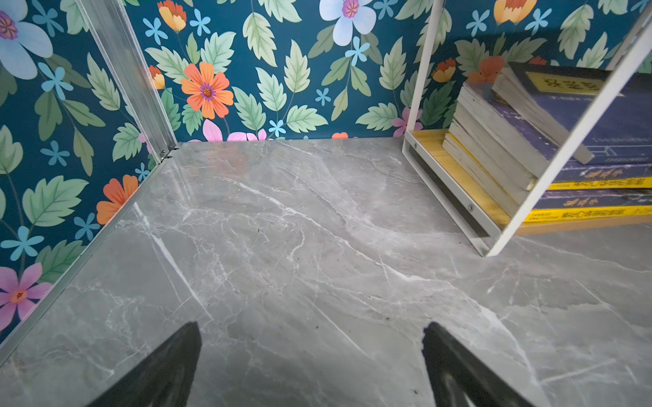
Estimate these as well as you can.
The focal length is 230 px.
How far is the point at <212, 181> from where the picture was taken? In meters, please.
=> The point at <212, 181> sits about 0.331 m away.
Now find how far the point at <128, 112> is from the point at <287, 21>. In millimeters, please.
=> Roughly 300 mm in a straight line.
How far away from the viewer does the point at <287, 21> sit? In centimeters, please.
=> Approximately 34.9 cm.
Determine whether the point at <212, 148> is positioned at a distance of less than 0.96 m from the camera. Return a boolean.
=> True
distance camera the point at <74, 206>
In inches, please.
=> Roughly 11.8 in from the viewpoint.
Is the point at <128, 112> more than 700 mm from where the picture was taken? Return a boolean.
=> False
